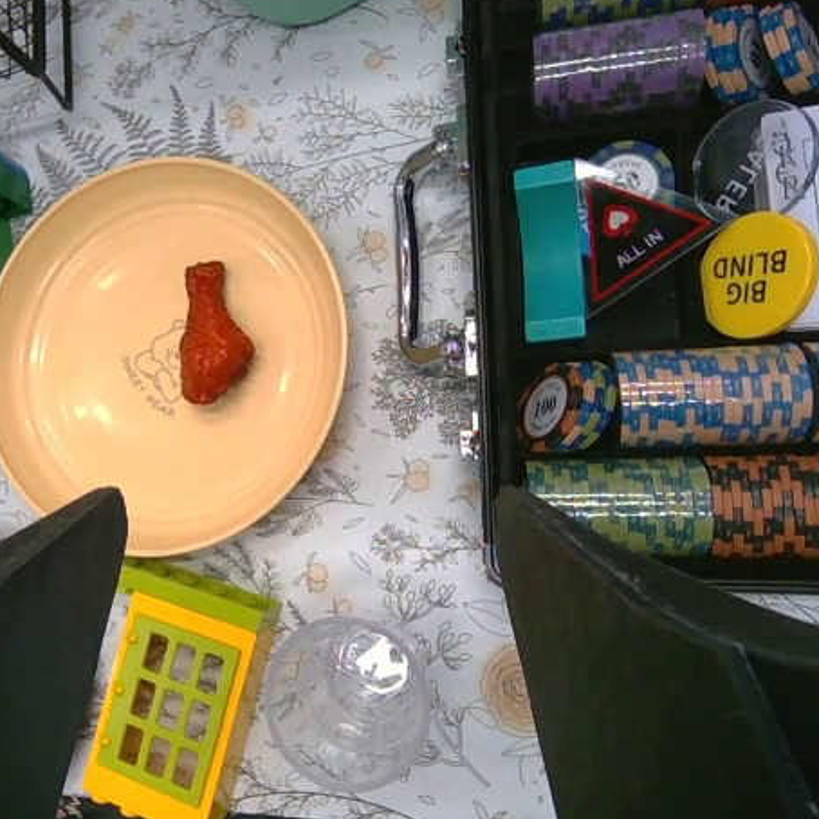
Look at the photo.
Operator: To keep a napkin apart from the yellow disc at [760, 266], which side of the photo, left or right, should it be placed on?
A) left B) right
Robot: A
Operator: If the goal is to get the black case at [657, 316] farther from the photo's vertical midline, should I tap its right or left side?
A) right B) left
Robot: B
